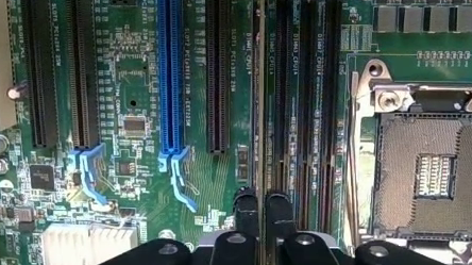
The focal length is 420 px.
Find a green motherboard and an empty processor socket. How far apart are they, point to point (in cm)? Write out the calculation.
Green motherboard: pixel (139, 86), depth ≈ 19.1 cm
Empty processor socket: pixel (436, 172), depth ≈ 18.4 cm
Difference in the image plane ≈ 13.7 cm
Depth difference = 19.1 − 18.4 = 0.7 cm
Total distance = √(difference in the image plane² + depth difference²) = √(13.7² + 0.7²) = 13.7 cm
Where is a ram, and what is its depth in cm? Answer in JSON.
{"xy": [259, 86], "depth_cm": 17.7}
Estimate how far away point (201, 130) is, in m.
0.19
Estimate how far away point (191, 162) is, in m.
0.19
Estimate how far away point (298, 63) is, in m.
0.18
